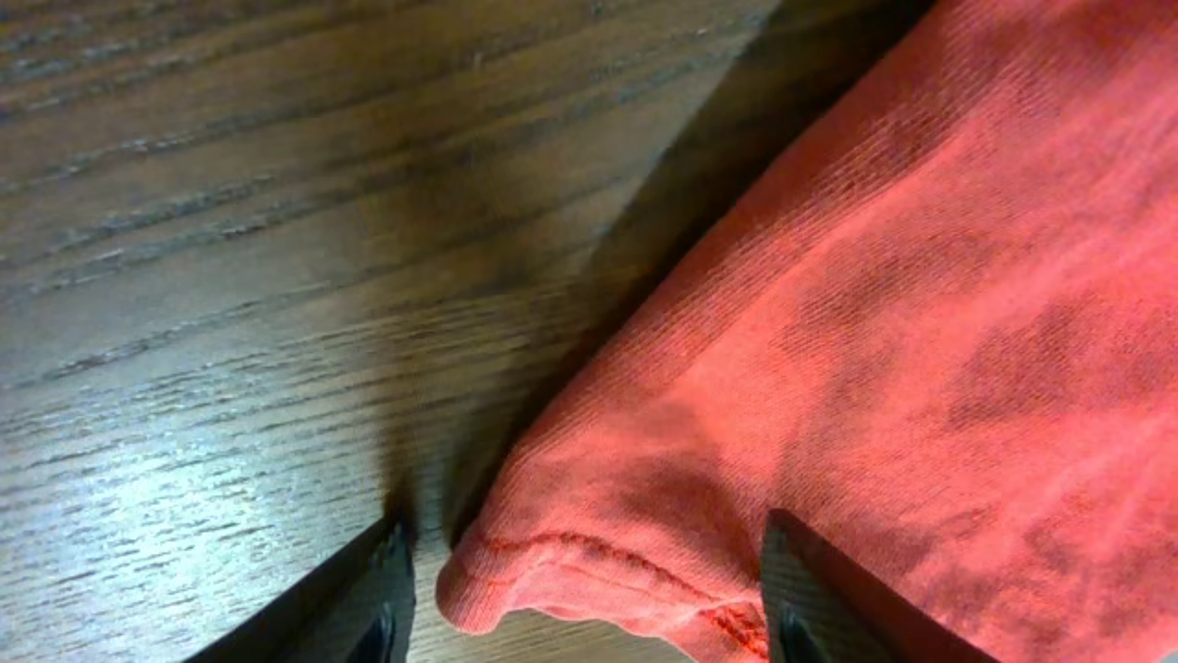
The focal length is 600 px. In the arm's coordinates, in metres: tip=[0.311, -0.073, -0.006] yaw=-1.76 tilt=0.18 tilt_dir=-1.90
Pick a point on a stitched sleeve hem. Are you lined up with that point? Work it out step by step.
Stitched sleeve hem: pixel (589, 564)
Going straight down, the gripper lands at: (585, 544)
Offset right in the picture ≈ 0.001 m
Offset up in the picture ≈ -0.004 m
Picture right, in the arm's axes = (cos(yaw), sin(yaw)) = (cos(-1.76), sin(-1.76)) = (-0.188, -0.982)
Picture up, in the arm's axes = (-sin(yaw), cos(yaw)) = (0.982, -0.188)
Move = offset right · picture right + offset up · picture up = 0.001 · (-0.188, -0.982) + (-0.004) · (0.982, -0.188) = (-0.004, 0.000) m
Target = tip + move = (0.311, -0.073) + (-0.004, 0.000) = (0.307, -0.073) m
Length of the move = √((-0.004)² + 0.000²) = 0.004 m
Lined up (within 0.02 m)? 0.004 < 0.02, so yes
